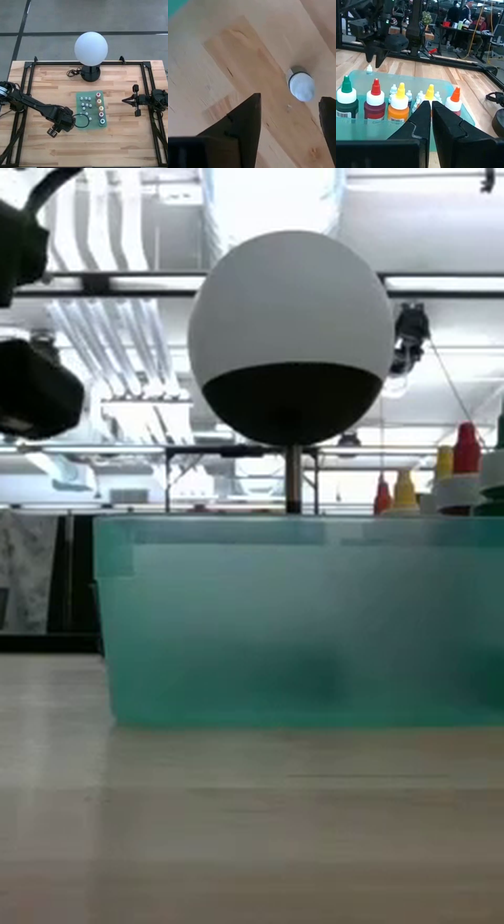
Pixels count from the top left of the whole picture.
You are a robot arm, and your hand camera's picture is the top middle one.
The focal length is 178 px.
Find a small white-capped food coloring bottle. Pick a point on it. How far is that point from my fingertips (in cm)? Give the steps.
Where the fingertips would meet: at (292, 101), depth ≈ 11.0 cm
Small white-capped food coloring bottle: at (300, 85), depth ≈ 12.1 cm
Ahead = object depth - fingertip depth = 12.1 - 11.0 = 1.1 cm
Right of the fingertips ≈ 0.7 cm
Down from the fingertips ≈ -0.9 cm
Distance = √(ahead² + right² + down²) = √(1.1² + 0.7² + (-0.9)²) = 1.6 cm
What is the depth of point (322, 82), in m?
0.159
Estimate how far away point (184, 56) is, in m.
0.150
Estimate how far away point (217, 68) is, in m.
0.153
